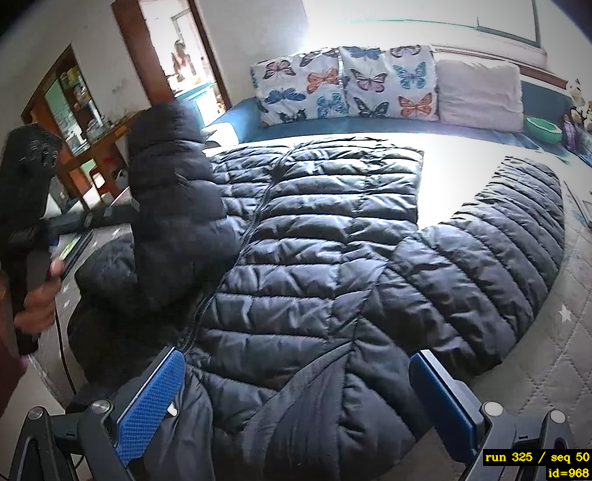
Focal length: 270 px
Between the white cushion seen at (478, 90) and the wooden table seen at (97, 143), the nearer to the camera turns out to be the white cushion.
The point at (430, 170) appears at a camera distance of 45 centimeters.
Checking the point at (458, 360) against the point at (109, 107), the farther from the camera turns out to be the point at (109, 107).
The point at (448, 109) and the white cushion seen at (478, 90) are 28 centimeters apart.
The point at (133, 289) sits 27 centimeters from the camera.
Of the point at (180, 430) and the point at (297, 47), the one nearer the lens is the point at (180, 430).
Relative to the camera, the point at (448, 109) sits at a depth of 145 centimeters.
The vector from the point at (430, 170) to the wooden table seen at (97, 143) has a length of 274 centimeters.
